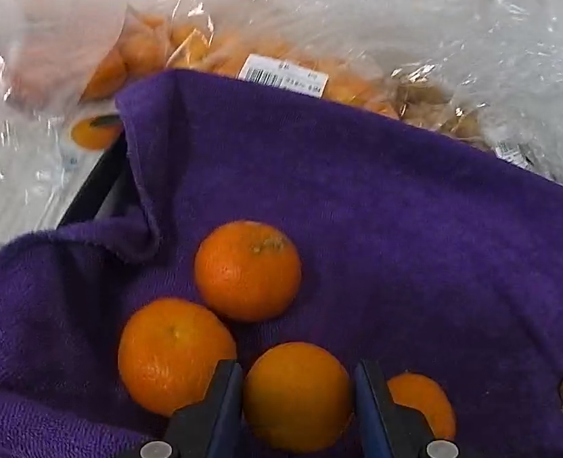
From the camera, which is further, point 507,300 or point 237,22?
point 237,22

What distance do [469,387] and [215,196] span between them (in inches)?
6.01

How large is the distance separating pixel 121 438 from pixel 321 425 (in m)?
0.05

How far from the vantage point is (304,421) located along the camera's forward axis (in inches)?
3.96

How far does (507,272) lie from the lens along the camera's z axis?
0.22 metres

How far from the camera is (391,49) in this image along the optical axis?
29.8 centimetres

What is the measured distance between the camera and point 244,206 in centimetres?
20.7

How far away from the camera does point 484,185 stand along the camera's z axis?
0.826 ft

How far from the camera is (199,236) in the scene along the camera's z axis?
187 millimetres

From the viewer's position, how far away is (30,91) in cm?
18.2

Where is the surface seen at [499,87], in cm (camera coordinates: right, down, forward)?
(17.5, -11.9, 29.4)

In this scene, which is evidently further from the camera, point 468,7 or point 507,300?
point 468,7

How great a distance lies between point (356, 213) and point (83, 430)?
0.17 meters

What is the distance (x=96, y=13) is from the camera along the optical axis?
236 mm

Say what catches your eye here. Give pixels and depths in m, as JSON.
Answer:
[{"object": "purple towel", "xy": [404, 217], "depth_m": 0.232}]

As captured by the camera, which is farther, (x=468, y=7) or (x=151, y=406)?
(x=468, y=7)

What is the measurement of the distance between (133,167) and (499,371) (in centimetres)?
19.4

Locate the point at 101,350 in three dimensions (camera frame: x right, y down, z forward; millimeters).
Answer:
(-64, 42, 134)
